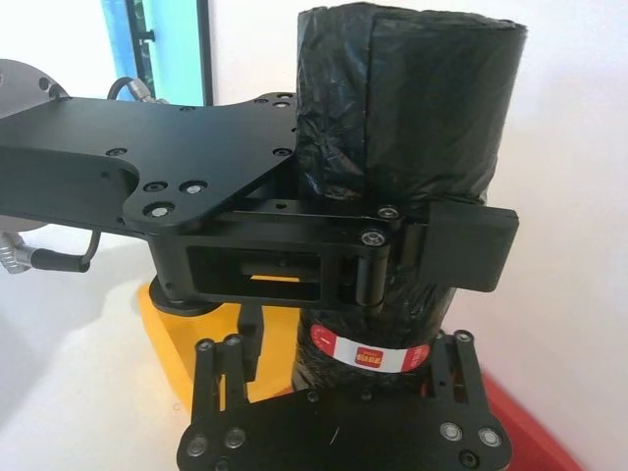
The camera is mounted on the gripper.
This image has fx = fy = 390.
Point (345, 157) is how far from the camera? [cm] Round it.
8 centimetres
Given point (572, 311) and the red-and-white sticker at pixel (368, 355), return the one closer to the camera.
The red-and-white sticker at pixel (368, 355)
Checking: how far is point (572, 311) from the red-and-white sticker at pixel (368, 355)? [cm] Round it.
23 centimetres
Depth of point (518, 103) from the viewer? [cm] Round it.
27 centimetres
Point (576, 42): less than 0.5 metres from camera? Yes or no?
Yes
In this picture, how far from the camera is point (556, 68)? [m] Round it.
0.24 metres
